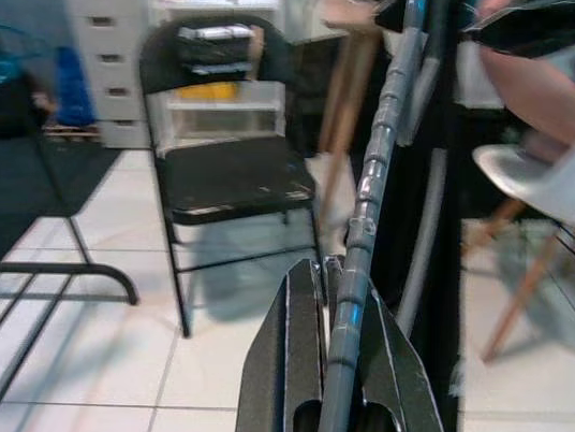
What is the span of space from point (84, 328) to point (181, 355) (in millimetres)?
272

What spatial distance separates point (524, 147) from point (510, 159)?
53 millimetres

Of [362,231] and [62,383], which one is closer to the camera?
[362,231]

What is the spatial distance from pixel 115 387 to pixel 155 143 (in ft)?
1.90

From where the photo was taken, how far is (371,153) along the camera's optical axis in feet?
0.29

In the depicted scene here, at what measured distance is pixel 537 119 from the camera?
3.007ft

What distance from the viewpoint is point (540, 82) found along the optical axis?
2.839 feet

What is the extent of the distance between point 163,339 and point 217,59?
2.350 ft

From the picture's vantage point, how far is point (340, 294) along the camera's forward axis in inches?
2.92

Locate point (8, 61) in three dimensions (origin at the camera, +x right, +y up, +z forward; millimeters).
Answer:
(-491, 271, 749)

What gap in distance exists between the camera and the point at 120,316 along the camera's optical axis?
1125 millimetres

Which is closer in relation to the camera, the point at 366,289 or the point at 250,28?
the point at 366,289

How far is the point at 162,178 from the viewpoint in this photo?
105.6cm

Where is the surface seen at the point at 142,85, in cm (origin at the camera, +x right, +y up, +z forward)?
(-35.8, 32.1, 105.4)

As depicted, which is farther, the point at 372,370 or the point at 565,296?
the point at 565,296

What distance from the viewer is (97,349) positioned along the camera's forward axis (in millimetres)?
1043

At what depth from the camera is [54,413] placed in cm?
92.0

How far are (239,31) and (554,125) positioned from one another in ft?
2.54

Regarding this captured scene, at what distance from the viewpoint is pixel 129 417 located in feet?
3.00

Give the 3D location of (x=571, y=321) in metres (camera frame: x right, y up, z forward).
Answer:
(0.785, -0.292, 1.175)

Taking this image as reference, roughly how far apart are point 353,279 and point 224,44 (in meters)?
1.12
